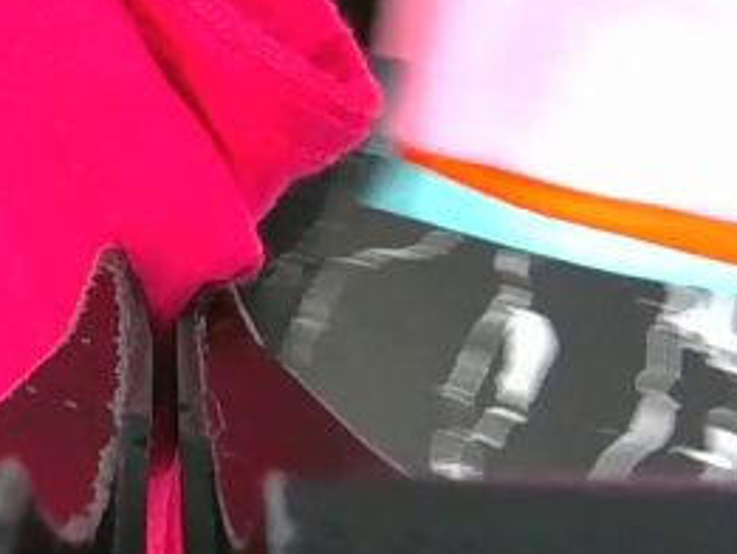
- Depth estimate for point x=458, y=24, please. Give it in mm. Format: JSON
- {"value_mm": 263}
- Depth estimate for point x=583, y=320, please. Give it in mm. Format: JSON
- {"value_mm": 334}
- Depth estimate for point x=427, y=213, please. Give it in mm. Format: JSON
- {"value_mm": 304}
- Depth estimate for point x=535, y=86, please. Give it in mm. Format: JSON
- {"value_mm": 272}
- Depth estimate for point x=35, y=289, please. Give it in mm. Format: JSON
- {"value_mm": 153}
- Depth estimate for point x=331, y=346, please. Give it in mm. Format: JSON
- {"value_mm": 315}
